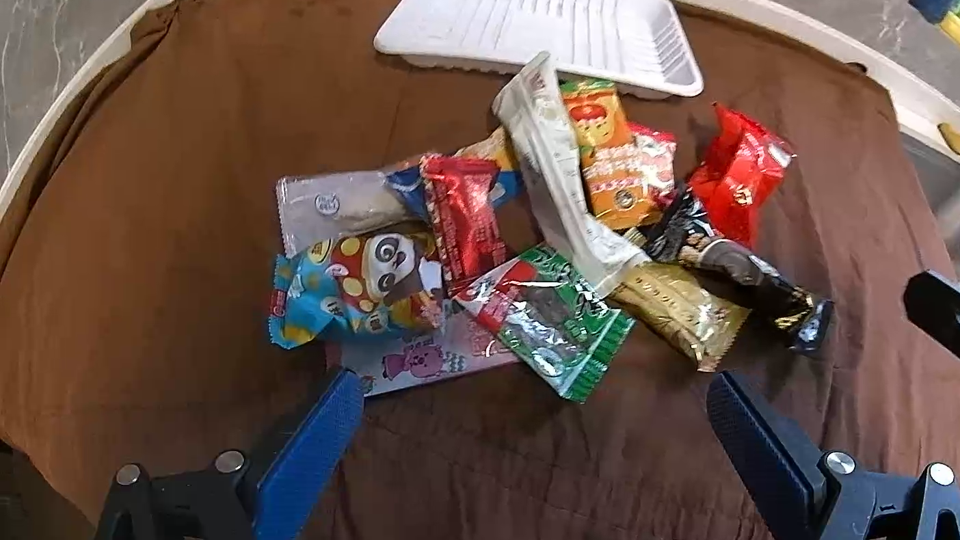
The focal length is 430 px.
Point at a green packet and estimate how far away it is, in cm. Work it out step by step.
Location: (541, 309)
Opposite edges: (496, 267), (606, 366)
Size in the image = sqrt((606 - 496)**2 + (366 - 267)**2) = 148 px
Physical size ~ 8.0 cm
Depth = focal length * physical size / size in the image = 430 * 8.0 / 148 = 23.2 cm
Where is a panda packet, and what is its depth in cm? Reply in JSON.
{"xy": [366, 284], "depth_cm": 20.8}
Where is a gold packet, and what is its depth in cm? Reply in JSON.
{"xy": [697, 321], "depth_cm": 23.5}
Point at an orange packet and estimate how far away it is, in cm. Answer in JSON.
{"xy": [613, 173], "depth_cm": 28.6}
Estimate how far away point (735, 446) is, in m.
0.087
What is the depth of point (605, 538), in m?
0.183
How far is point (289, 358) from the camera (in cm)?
21.3
